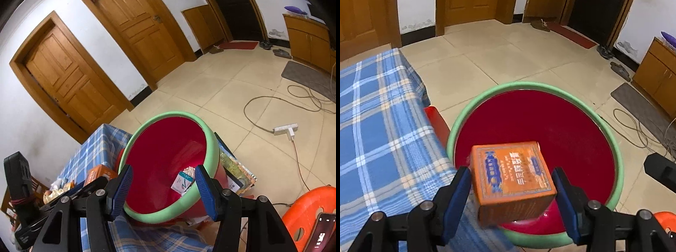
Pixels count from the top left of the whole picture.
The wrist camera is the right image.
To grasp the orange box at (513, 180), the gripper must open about 4.7 centimetres.
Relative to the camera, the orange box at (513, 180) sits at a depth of 10.4 centimetres.
